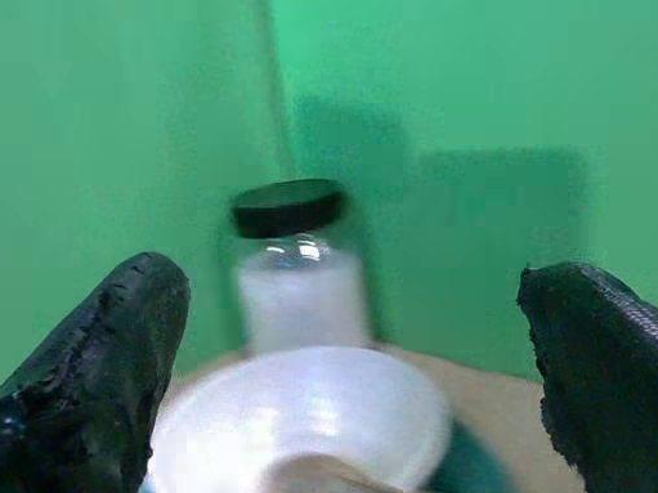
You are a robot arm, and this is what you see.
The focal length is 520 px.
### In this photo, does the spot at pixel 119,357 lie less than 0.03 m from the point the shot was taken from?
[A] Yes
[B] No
B

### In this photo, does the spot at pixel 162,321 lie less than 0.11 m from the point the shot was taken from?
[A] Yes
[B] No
A

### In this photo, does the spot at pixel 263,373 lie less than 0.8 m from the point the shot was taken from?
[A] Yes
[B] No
A

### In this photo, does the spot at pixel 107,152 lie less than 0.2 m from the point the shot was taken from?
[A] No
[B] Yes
A

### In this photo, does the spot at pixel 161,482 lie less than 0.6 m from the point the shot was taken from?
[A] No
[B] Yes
B

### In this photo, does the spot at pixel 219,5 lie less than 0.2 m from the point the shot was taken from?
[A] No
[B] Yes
A

